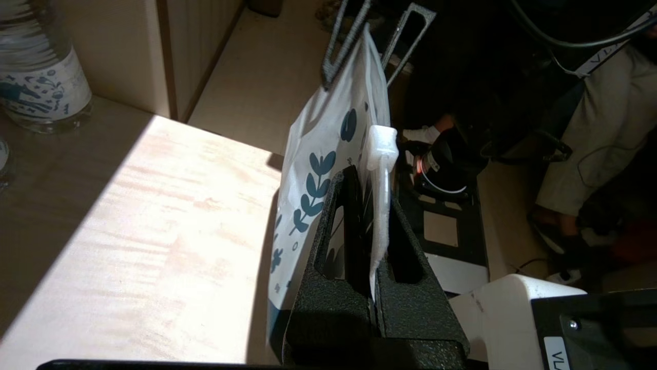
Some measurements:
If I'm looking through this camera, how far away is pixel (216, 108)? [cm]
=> It's about 130.8cm away.
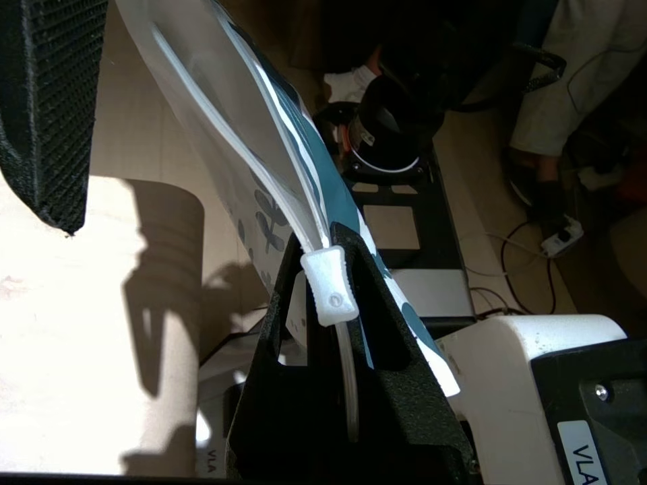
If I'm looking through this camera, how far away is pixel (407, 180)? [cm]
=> It's about 51.4cm away.
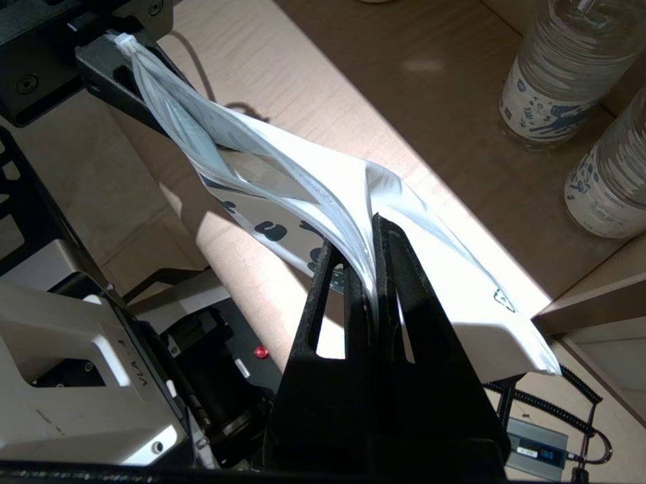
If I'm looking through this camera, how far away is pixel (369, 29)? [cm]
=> It's about 42.3cm away.
